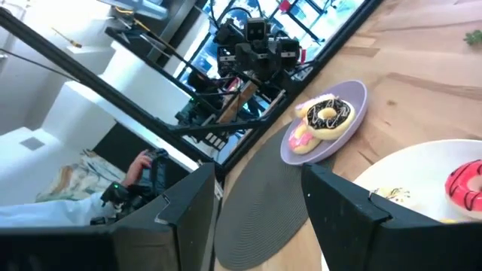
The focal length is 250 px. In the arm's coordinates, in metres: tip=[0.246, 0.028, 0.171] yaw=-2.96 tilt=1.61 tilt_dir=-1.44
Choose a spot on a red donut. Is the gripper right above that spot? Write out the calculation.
Red donut: at (464, 180)
Spot straight below the gripper: below the image
Offset right in the image ≈ 0.068 m
Offset up in the image ≈ 0.080 m
Image right, in the arm's axes = (cos(yaw), sin(yaw)) = (cos(-2.96), sin(-2.96)) = (-0.984, -0.181)
Image up, in the arm's axes = (-sin(yaw), cos(yaw)) = (0.181, -0.984)
Move = offset right × image right + offset up × image up = 0.068 × (-0.984, -0.181) + 0.080 × (0.181, -0.984) = (-0.052, -0.091) m
Goal = tip + move = (0.246, 0.028) + (-0.052, -0.091) = (0.194, -0.063) m
Distance to move = √((-0.052)² + (-0.091)²) = 0.105 m
Lined up (within 0.02 m)? 0.105 ≥ 0.02, so no
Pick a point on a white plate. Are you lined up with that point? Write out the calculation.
White plate: at (416, 168)
Spot straight below the gripper: below the image
Offset right in the image ≈ 0.056 m
Offset up in the image ≈ 0.134 m
Image right, in the arm's axes = (cos(yaw), sin(yaw)) = (cos(-2.96), sin(-2.96)) = (-0.984, -0.181)
Image up, in the arm's axes = (-sin(yaw), cos(yaw)) = (0.181, -0.984)
Move = offset right × image right + offset up × image up = 0.056 × (-0.984, -0.181) + 0.134 × (0.181, -0.984) = (-0.031, -0.142) m
Goal = tip + move = (0.246, 0.028) + (-0.031, -0.142) = (0.215, -0.114) m
Distance to move = √((-0.031)² + (-0.142)²) = 0.145 m
Lined up (within 0.02 m)? 0.145 ≥ 0.02, so no
